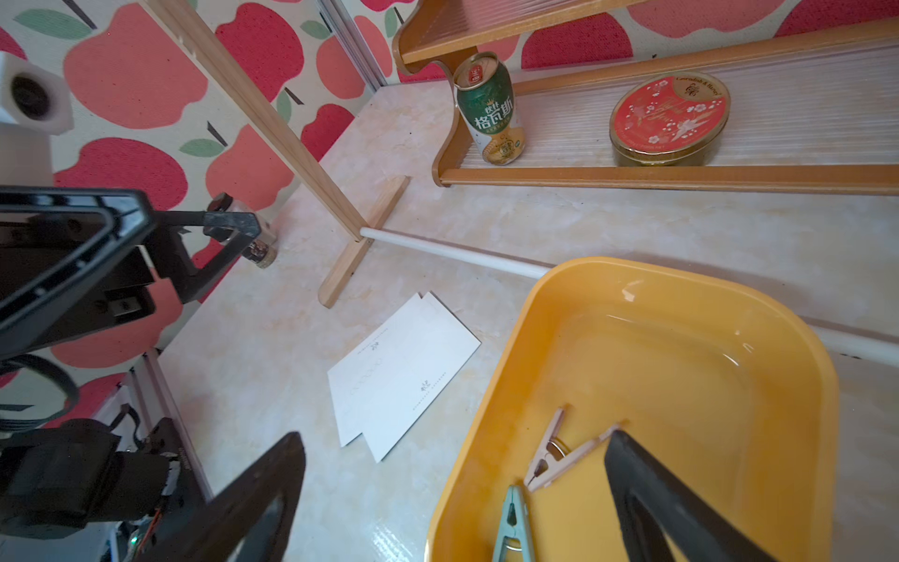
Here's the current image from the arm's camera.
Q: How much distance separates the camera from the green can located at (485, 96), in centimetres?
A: About 34.7 centimetres.
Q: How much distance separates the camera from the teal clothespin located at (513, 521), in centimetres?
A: About 22.4 centimetres.
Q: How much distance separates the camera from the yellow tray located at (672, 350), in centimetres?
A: About 24.1 centimetres.
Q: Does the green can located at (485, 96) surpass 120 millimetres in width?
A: no
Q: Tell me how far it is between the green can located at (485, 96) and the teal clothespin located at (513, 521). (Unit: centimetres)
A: 36.7 centimetres
